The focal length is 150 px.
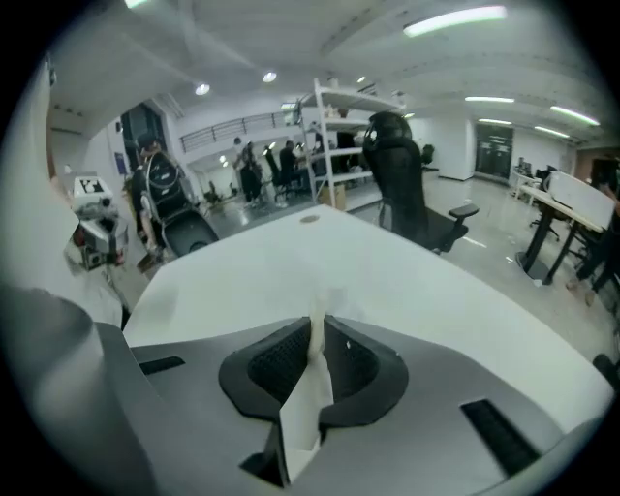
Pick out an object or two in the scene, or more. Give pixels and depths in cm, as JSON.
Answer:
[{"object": "white tissue", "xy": [311, 383], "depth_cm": 10.0}]

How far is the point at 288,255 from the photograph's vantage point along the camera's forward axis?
0.899ft

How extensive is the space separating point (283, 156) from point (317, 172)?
1.152 metres

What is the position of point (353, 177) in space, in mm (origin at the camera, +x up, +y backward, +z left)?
(1063, -2091, -555)

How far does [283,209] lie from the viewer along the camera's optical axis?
255.2 centimetres

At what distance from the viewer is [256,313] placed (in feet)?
0.562

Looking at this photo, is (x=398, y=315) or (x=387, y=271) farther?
(x=387, y=271)

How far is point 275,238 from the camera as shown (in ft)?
1.134

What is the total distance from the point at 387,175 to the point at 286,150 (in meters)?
2.993

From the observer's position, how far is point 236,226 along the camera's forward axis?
229.3 cm

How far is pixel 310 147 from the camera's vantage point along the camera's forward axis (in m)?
2.107

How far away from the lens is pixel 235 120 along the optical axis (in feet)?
11.708

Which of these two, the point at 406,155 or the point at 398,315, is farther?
the point at 406,155

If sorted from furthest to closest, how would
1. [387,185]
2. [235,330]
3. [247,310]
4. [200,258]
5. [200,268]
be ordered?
1. [387,185]
2. [200,258]
3. [200,268]
4. [247,310]
5. [235,330]

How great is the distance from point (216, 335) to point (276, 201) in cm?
330.5

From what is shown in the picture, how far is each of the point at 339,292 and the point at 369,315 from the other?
0.048 metres

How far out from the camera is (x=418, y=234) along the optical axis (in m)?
0.699

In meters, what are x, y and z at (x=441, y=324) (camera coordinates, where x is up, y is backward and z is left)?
(-0.078, -0.111, -0.125)
